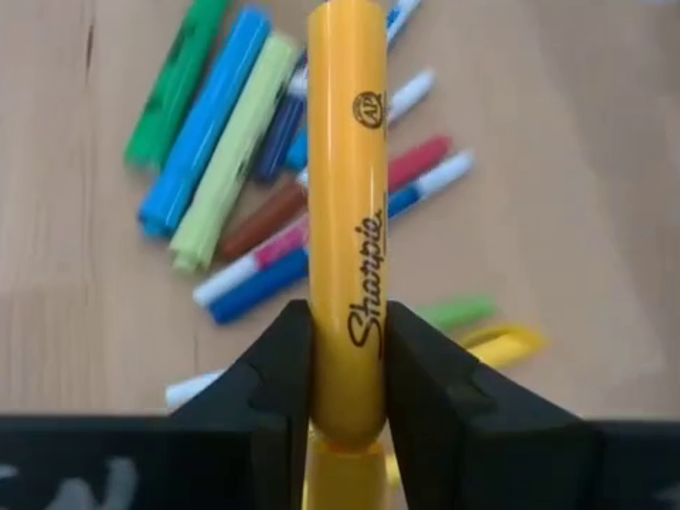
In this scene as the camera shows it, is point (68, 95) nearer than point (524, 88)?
Yes

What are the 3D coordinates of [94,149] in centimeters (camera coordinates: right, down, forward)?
(-11.5, -4.9, 20.6)

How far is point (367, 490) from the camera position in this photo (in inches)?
3.69

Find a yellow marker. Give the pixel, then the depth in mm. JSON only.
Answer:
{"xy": [344, 169], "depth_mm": 96}

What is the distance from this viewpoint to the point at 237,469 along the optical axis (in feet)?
0.11

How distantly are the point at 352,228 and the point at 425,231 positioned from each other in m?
0.13

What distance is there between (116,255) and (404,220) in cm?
13.0

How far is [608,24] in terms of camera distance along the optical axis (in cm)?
27.2

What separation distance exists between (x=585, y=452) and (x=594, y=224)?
218 millimetres

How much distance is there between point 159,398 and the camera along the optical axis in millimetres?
175

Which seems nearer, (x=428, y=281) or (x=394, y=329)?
(x=394, y=329)

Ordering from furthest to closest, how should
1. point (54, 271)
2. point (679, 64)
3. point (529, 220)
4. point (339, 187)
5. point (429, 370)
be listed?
point (679, 64)
point (529, 220)
point (54, 271)
point (339, 187)
point (429, 370)

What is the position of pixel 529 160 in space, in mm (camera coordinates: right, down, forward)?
(94, -47, 238)

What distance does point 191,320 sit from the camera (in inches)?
7.38

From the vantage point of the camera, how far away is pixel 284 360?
74 millimetres

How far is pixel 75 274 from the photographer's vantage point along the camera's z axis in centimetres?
18.7

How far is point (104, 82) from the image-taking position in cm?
21.8

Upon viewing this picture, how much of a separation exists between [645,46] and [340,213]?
10.50 inches
